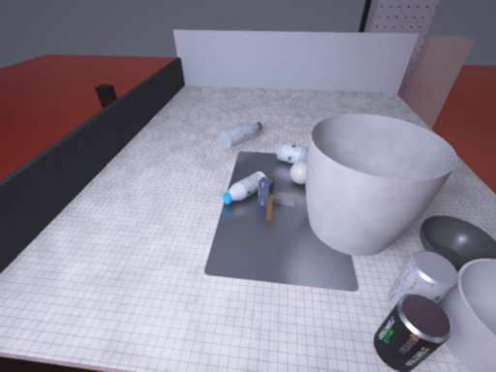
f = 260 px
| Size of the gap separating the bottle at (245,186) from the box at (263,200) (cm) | 2.3 |
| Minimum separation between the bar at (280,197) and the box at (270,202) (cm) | 2.9 |
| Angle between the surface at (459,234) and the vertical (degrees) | 34 |
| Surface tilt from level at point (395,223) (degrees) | 84 |
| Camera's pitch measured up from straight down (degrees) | 52 |
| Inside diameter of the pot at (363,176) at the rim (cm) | 25.7 |
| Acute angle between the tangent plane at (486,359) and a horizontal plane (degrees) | 86 |
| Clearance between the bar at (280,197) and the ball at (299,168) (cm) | 5.3 |
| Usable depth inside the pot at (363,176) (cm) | 22.5 |
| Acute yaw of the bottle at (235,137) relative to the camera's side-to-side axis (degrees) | 42 |
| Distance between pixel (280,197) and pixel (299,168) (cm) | 10.5 |
